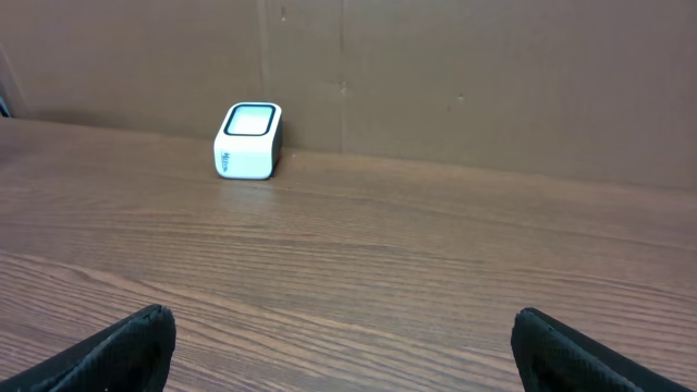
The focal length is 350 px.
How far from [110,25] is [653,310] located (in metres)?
0.909

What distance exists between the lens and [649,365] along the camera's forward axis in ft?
0.913

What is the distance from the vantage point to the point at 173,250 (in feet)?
1.306

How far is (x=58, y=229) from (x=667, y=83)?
816mm

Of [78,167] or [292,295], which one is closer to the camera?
[292,295]

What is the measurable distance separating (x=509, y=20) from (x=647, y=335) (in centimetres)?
41.1

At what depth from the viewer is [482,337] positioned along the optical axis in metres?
0.301

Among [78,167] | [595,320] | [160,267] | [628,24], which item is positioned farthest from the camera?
[78,167]

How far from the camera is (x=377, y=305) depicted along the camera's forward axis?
331 mm

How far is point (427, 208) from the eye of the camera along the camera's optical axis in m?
0.482

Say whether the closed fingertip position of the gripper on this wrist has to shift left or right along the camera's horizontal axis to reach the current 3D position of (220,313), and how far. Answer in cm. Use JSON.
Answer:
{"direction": "left", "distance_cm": 11.3}

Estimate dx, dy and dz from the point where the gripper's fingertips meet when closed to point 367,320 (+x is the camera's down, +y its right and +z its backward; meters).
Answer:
(0.078, 0.020, -0.221)

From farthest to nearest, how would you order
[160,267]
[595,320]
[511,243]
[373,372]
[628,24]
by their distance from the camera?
1. [628,24]
2. [511,243]
3. [160,267]
4. [595,320]
5. [373,372]

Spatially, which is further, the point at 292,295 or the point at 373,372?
the point at 292,295

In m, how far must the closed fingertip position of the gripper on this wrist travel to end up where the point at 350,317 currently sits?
0.236

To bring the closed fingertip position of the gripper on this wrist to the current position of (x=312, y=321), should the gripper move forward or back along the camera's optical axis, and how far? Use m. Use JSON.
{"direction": "forward", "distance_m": 0.219}

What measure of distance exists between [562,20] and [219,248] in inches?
20.99

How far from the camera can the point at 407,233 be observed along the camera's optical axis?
0.433 metres

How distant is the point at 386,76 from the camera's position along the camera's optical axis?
0.568 meters

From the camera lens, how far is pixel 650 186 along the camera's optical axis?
544 millimetres

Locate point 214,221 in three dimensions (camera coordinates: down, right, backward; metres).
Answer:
(0.034, -0.167, -0.449)

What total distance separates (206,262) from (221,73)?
402 mm

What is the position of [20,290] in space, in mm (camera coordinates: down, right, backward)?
(93, -317, -342)

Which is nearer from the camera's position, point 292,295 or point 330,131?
point 292,295

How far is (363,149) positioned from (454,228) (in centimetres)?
25.3

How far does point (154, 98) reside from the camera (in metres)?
0.709

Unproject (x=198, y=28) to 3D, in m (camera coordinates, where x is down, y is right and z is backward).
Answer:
(-0.290, -0.256, -0.614)
